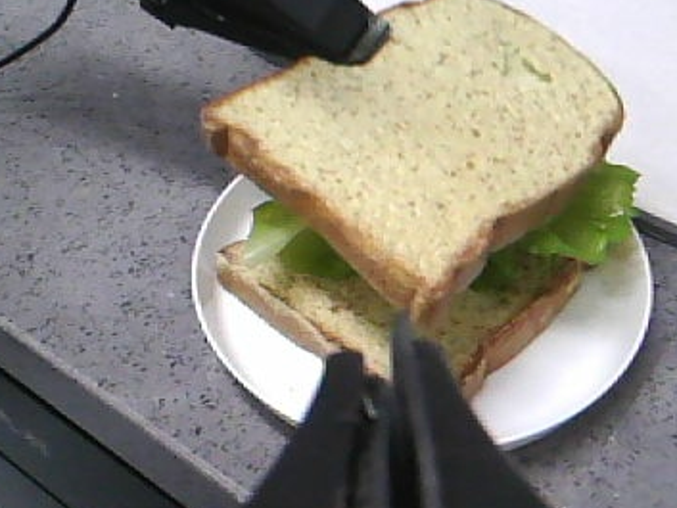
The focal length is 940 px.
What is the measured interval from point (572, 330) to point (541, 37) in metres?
0.12

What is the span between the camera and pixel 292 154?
341mm

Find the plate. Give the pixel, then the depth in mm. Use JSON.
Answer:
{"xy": [576, 365], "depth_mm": 360}

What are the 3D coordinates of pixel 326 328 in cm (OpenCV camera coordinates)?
(-0.4, 2.8, 35.6)

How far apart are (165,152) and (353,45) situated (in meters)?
0.15

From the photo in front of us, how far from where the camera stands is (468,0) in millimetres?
390

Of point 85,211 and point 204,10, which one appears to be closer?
point 204,10

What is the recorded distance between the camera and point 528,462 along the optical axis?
13.36 inches

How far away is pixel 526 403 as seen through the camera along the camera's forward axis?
34.8 cm

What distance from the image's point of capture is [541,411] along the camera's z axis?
0.34 m

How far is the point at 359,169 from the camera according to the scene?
1.113ft

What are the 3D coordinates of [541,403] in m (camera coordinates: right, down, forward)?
(0.074, 0.054, 0.348)

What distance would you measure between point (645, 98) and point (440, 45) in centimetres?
15.6

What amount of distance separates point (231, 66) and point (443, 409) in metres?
0.44

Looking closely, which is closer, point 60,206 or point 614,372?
point 614,372

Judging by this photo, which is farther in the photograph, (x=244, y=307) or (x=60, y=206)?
(x=60, y=206)

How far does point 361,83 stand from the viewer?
1.182ft

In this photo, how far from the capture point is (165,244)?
1.374 feet
